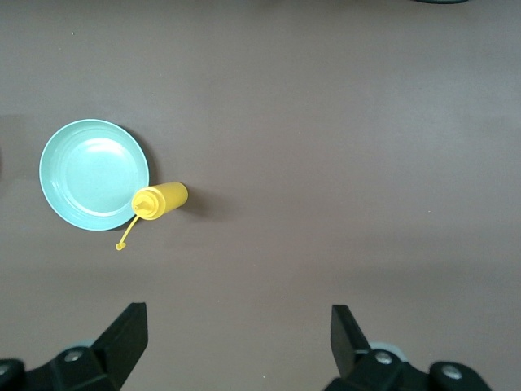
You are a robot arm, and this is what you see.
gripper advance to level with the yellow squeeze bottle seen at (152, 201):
275 millimeters
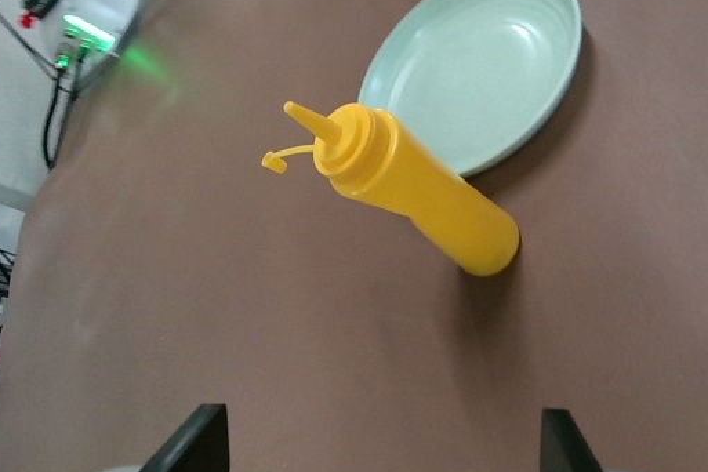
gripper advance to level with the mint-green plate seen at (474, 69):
281 millimeters
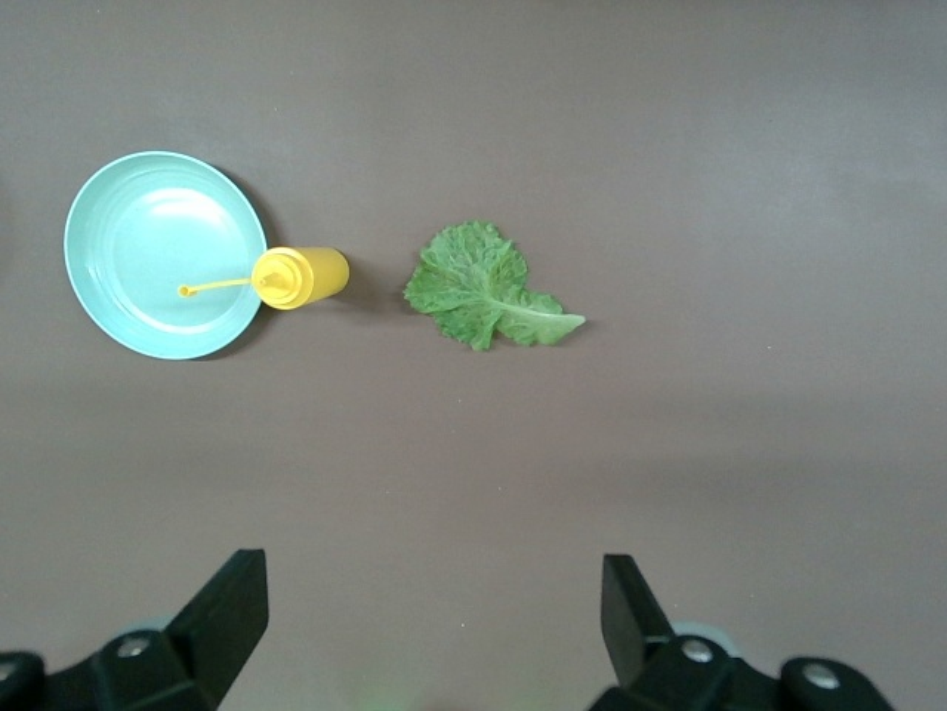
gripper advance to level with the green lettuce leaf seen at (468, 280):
410 millimeters
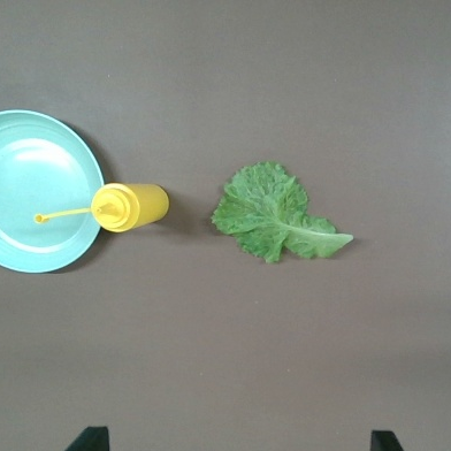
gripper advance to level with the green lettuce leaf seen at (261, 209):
408 millimeters
